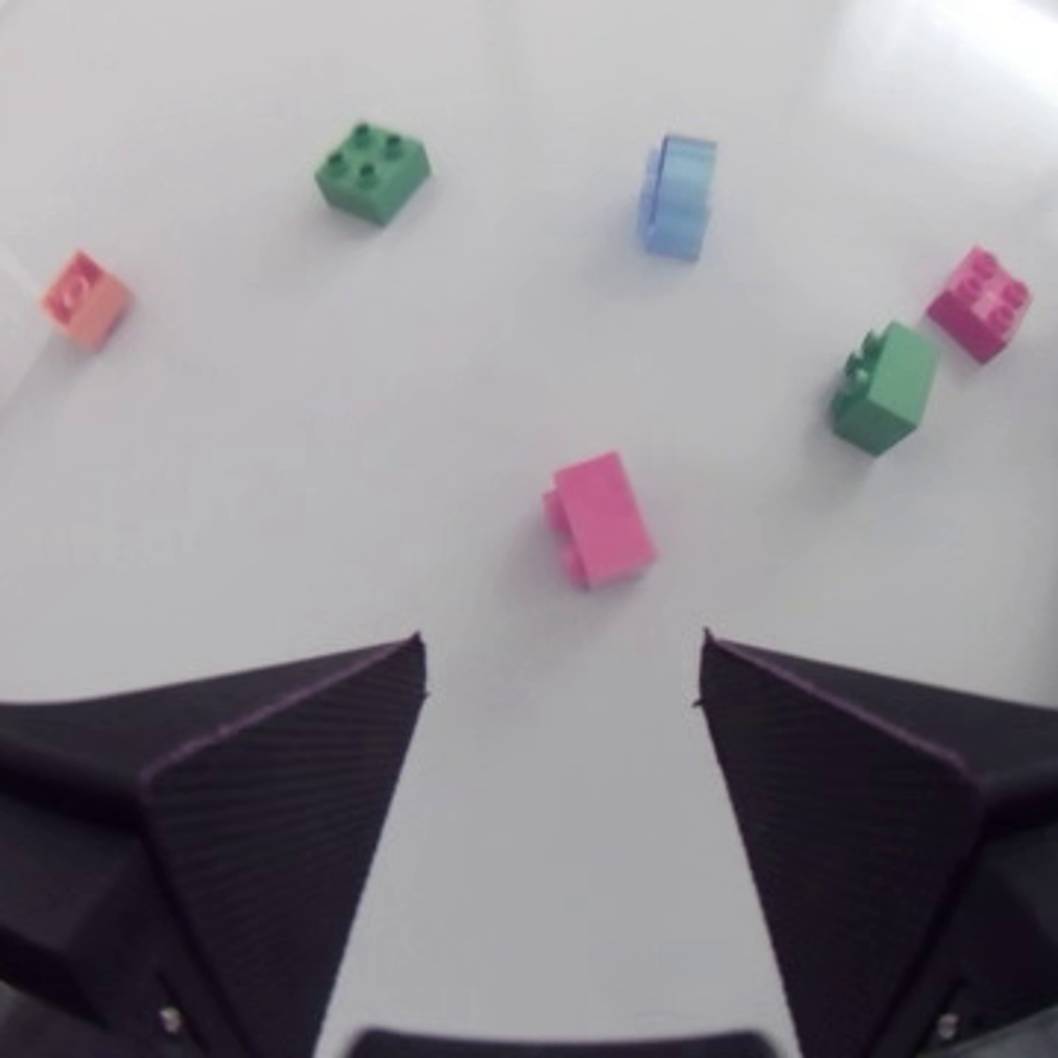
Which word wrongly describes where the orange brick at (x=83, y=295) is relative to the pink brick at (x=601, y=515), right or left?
right
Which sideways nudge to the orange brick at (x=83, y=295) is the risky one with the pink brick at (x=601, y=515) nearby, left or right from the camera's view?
right
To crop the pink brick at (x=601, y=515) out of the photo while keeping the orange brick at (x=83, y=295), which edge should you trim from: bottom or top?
bottom
